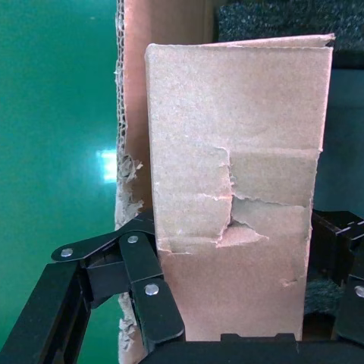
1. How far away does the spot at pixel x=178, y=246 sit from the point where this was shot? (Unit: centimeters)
12.1 cm.
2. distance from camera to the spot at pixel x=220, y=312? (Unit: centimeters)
12.7 cm.
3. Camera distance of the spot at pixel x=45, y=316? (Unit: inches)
3.6 in.
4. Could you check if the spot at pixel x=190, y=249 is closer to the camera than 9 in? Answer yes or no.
Yes.
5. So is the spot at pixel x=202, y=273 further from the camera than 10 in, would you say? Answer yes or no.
No.
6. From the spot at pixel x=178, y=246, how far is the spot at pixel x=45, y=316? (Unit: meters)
0.048 m.
